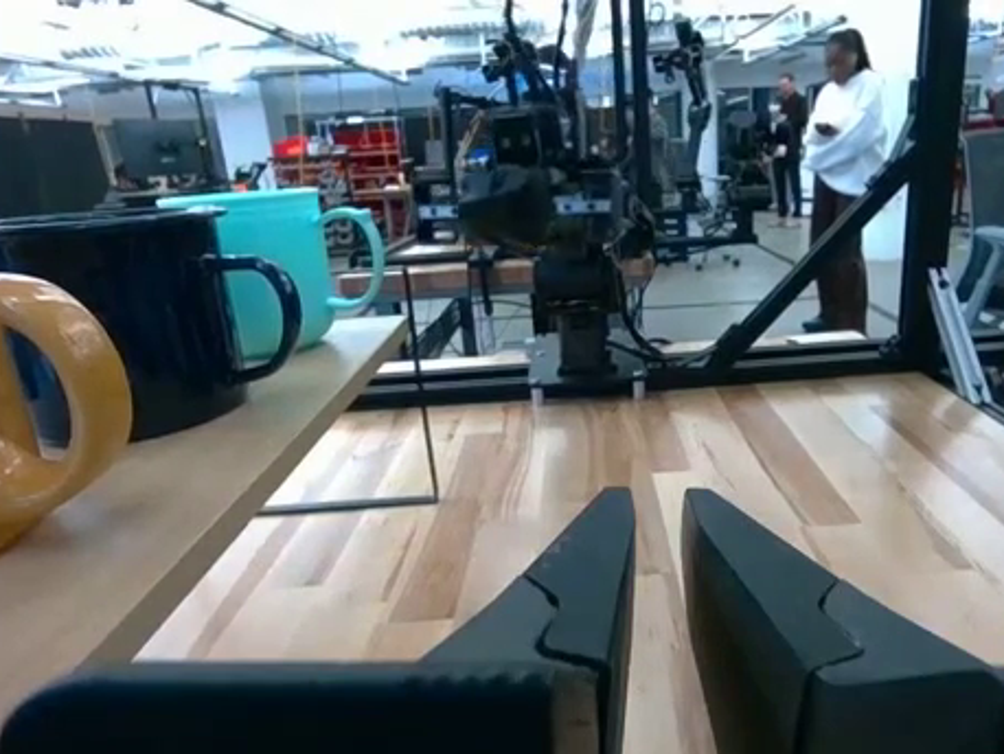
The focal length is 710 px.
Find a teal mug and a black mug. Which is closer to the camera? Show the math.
Teal mug: pixel (270, 226), depth ≈ 39.7 cm
Black mug: pixel (132, 259), depth ≈ 27.9 cm
Compare the depths: 27.9 < 39.7
Closer to the camera: black mug
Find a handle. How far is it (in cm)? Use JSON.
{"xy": [231, 261], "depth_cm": 31.3}
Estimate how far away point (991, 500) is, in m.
0.511
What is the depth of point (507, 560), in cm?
47.6
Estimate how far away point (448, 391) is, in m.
0.788
